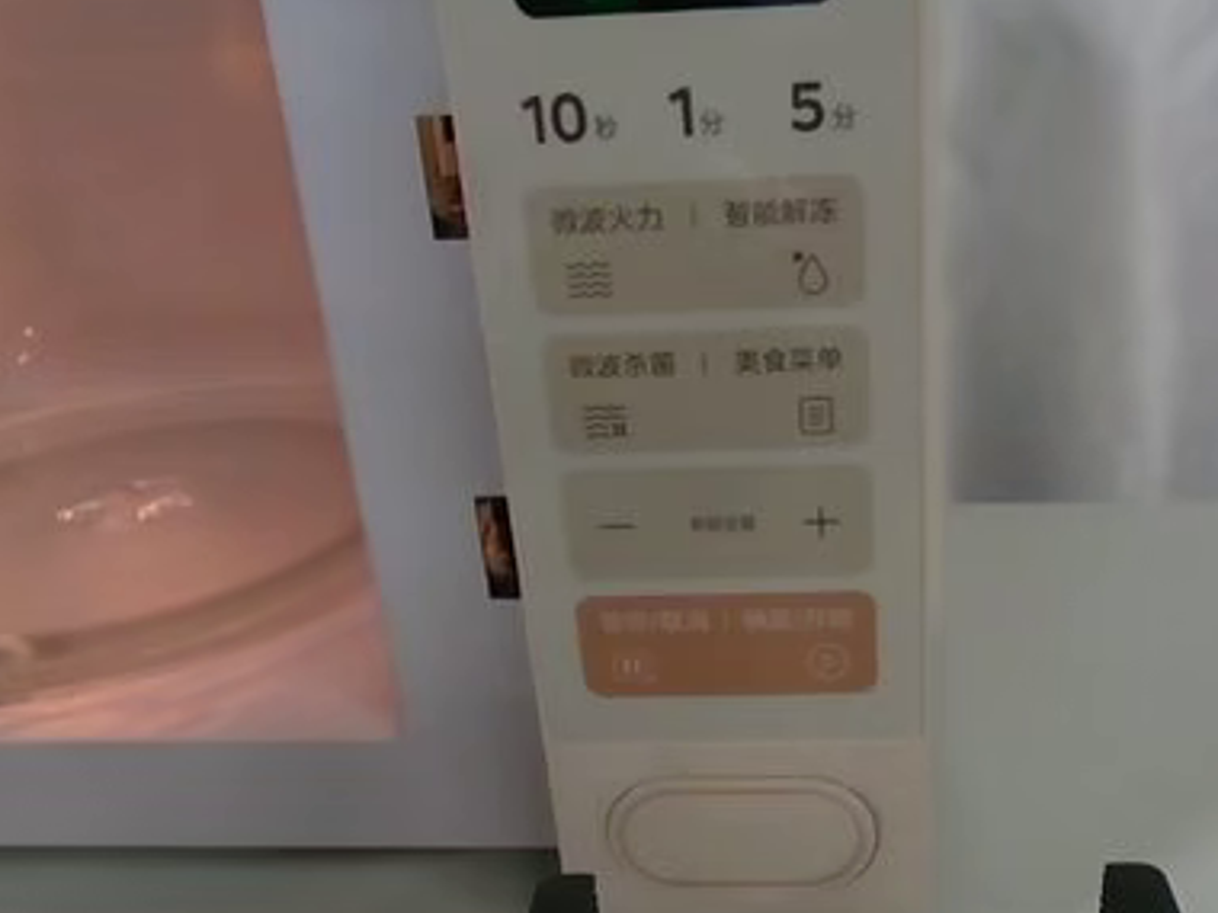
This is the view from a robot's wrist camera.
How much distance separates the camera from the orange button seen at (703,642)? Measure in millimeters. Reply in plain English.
The orange button seen at (703,642) sits 251 millimeters from the camera.

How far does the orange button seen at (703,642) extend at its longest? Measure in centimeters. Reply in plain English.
Physically, the orange button seen at (703,642) is about 5.9 centimeters in length.

